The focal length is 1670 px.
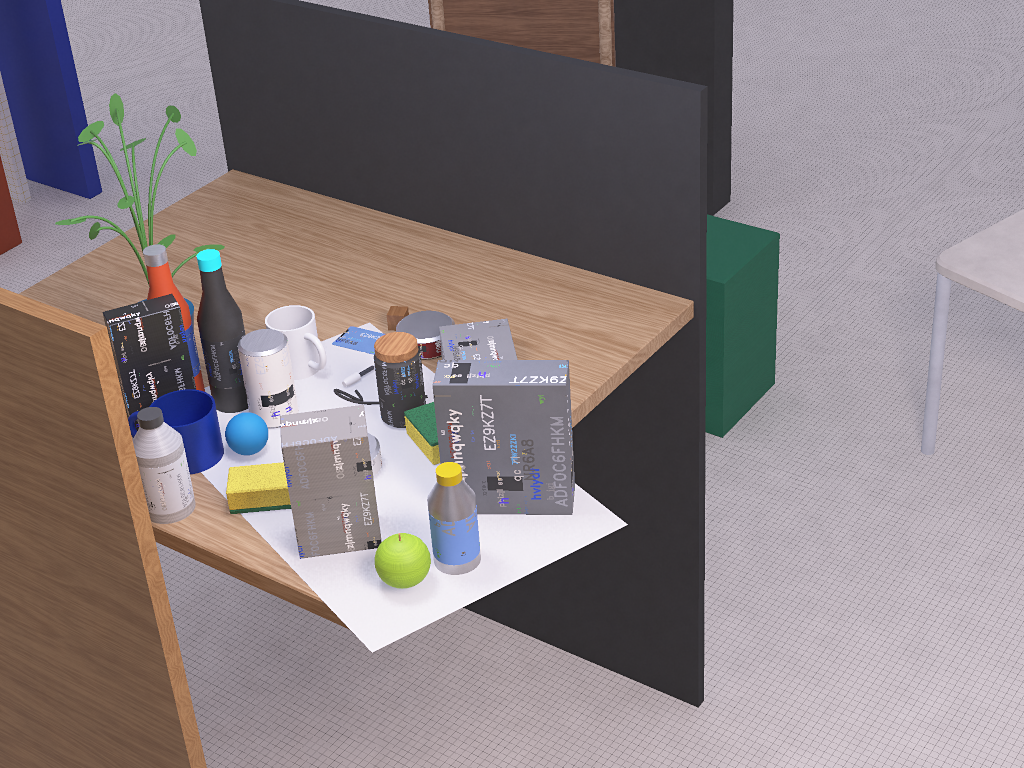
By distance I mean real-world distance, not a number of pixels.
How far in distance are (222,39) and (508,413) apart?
111.3 cm

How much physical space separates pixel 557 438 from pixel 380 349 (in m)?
0.311

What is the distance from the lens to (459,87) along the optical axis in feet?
8.268

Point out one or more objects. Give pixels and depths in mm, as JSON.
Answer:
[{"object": "mug", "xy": [299, 339], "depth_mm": 2310}]

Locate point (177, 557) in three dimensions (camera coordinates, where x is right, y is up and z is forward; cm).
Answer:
(-67.1, -34.8, 334.2)

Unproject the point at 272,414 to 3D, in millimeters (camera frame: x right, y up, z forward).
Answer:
(-320, -41, 2229)

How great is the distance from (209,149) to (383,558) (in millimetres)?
3233

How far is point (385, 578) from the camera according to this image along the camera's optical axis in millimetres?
1929

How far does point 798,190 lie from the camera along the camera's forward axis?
4.499 m

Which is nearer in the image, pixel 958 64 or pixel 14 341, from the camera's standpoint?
pixel 14 341

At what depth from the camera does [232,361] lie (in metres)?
2.240

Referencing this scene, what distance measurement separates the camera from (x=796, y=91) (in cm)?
503.4

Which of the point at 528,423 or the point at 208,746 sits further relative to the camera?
the point at 208,746

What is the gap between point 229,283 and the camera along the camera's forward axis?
2585 mm

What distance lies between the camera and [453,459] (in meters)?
2.018

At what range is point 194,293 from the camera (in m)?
2.566

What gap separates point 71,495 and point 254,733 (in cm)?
140.9

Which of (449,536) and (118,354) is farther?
(118,354)
